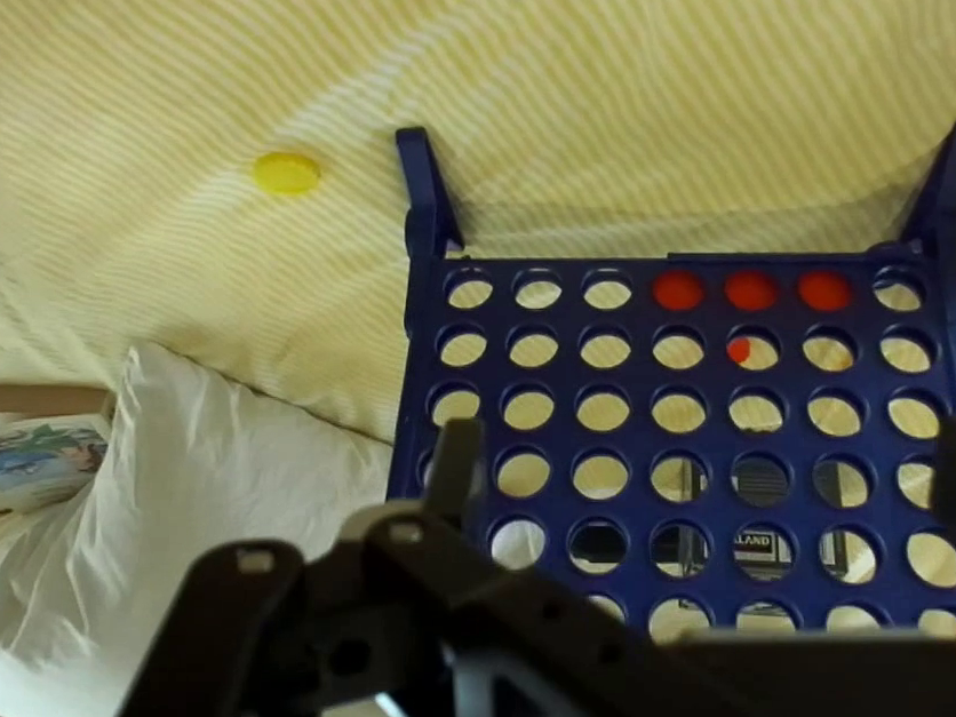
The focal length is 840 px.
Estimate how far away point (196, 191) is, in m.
0.446
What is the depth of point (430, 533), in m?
0.115
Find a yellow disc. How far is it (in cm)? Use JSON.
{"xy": [286, 174], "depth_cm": 42.5}
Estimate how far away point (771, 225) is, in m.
0.439
